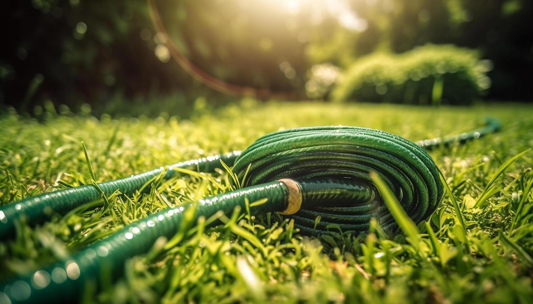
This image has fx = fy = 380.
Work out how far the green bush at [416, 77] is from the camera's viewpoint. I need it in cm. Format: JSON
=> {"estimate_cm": 356.3}
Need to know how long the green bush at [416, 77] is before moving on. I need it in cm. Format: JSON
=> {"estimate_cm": 150.0}
